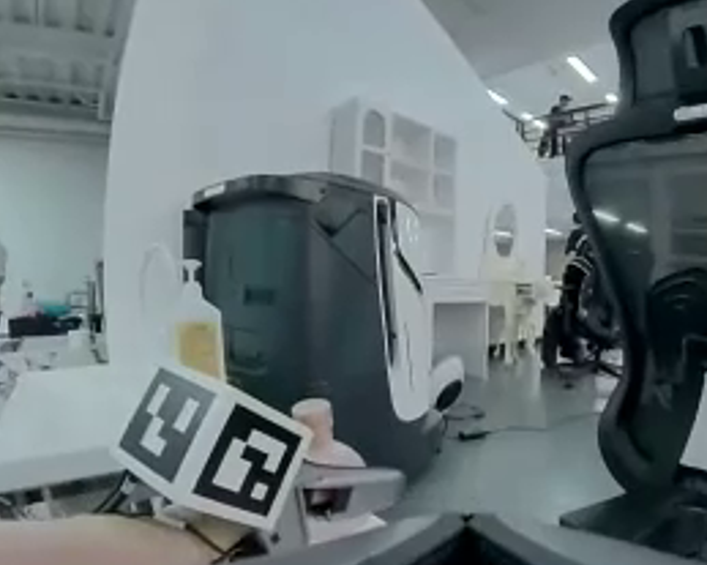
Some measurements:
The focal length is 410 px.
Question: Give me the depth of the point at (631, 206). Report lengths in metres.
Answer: It's 0.517 m away.

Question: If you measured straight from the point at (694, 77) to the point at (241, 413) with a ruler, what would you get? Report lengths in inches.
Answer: My estimate is 21.5 in.

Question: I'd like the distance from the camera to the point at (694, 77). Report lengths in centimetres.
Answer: Depth: 33.9 cm.

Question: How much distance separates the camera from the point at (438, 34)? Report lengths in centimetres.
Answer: Estimated at 322.4 cm.

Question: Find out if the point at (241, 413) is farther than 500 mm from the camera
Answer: No.

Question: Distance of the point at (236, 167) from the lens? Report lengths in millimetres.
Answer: The depth is 2129 mm.

